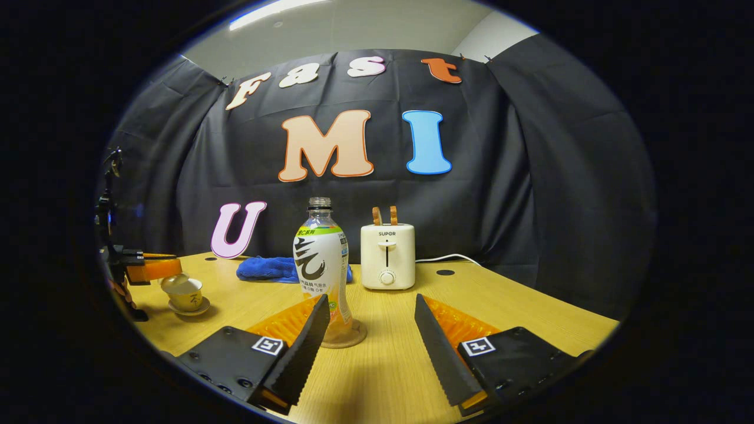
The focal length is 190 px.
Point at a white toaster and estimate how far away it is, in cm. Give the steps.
Position in the image: (389, 248)
Opposite edges: (360, 256), (414, 256)
Size in pixels = 414 − 360 = 54 px
True size ≈ 12.1 cm
Depth = focal length × true size / size in pixels = 190 × 12.1 / 54 = 42.6 cm
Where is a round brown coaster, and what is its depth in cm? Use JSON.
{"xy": [349, 339], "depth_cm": 20.1}
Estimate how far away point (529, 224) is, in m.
0.54
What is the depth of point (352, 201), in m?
0.68
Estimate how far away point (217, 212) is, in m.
0.71
